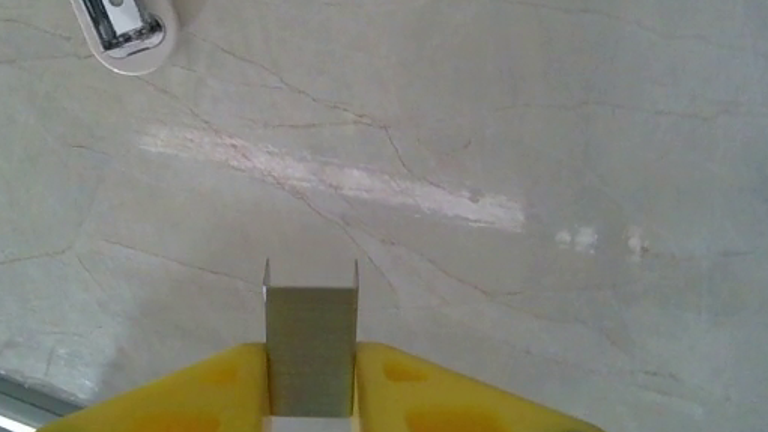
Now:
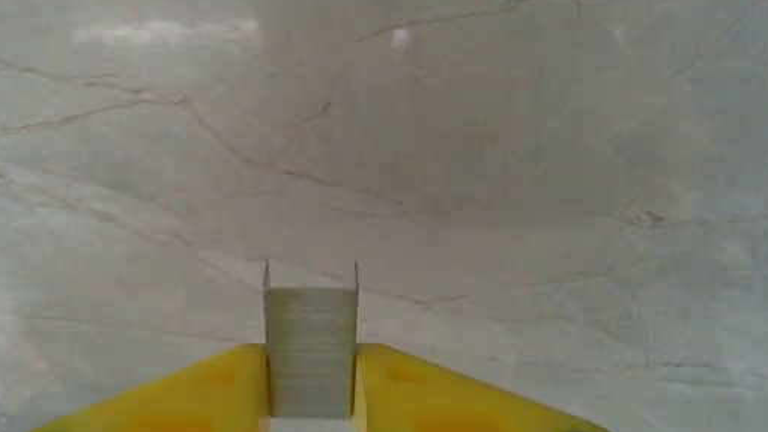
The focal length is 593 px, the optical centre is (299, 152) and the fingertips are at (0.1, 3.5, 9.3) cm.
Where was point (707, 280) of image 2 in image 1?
[673, 303]
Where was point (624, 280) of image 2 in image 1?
[622, 295]
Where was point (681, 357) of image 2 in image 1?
[655, 367]
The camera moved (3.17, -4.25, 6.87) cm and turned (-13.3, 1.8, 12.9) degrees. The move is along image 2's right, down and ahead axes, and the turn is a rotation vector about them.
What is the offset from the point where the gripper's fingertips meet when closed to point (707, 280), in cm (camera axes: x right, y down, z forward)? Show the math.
Same point in image 1: (673, 303)
Lens distortion: small
Corrected for the turn = (673, 303) rotated by (13.3, -1.8, -12.9) degrees = (650, 80)
Disparity in y = 80 - 280 = -200 px
Pixels from centre = 80 - 152 = -72 px
Depth = (focal length × move down - pixels from centre × move ahead) / disparity = (593 × (-4.25) - (-72) × 6.87) / (-200) = (-2520.25 - (-494.64)) / (-200) = -2025.61 / (-200) = 10.1 cm
Right of the camera = (x - centre x) × depth / focal length = (707 - 299) × 10.1 / 593 = 6.9 cm
Down from the camera = (y - centre y) × depth / focal length = (280 - 152) × 10.1 / 593 = 2.2 cm
Offset = (right, down, depth) - fingertips = (6.9, 2.2, 10.1) - (0.1, 3.5, 9.3) = (6.8, -1.3, 0.8) cm
If I closed now, would that point be between the fingertips? no
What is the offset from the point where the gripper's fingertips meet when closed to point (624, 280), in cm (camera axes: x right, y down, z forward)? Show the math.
Same point in image 1: (622, 295)
Lens distortion: small
Corrected for the turn = (622, 295) rotated by (13.3, -1.8, -12.9) degrees = (602, 84)
Disparity in y = 84 - 280 = -196 px
Pixels from centre = 84 - 152 = -68 px
Depth = (focal length × move down - pixels from centre × move ahead) / disparity = (593 × (-4.25) - (-68) × 6.87) / (-196) = (-2520.25 - (-467.16)) / (-196) = -2053.09 / (-196) = 10.5 cm
Right of the camera = (x - centre x) × depth / focal length = (624 - 299) × 10.5 / 593 = 5.8 cm
Down from the camera = (y - centre y) × depth / focal length = (280 - 152) × 10.5 / 593 = 2.3 cm
Offset = (right, down, depth) - fingertips = (5.8, 2.3, 10.5) - (0.1, 3.5, 9.3) = (5.7, -1.2, 1.2) cm
If I closed now, would that point be between the fingertips? no
